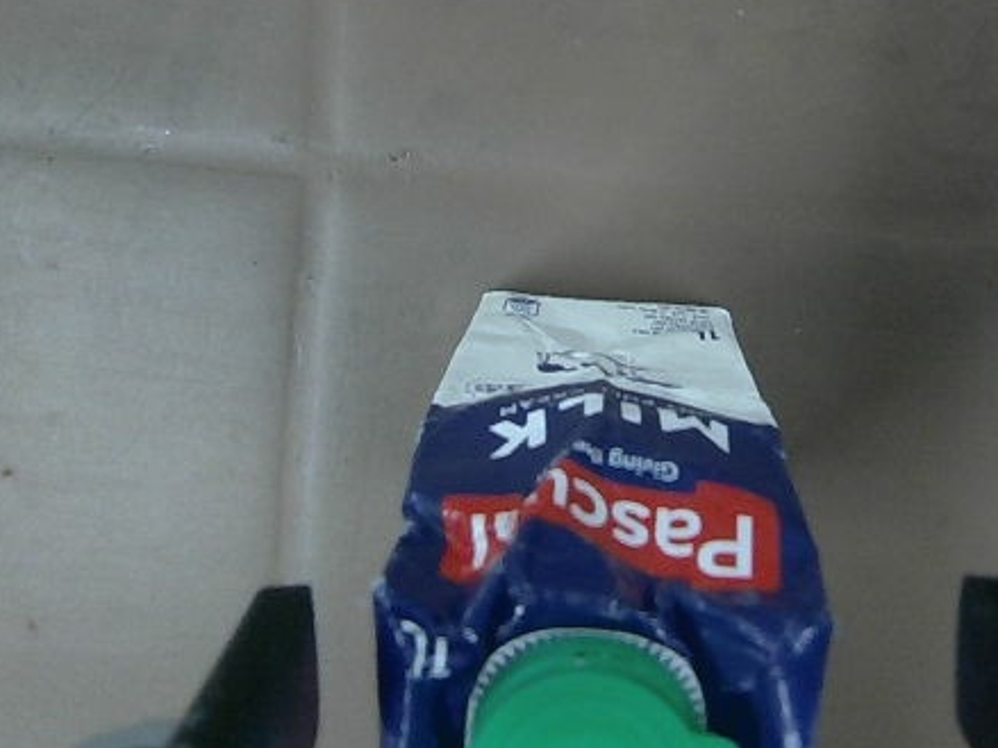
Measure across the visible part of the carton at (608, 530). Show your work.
Physical size ≈ 6.2 cm
Endpoints: (403, 530), (810, 530)
Apparent size = 810 − 403 = 407 px
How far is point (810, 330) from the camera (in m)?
0.320
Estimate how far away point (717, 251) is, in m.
0.318
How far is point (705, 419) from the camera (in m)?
0.197
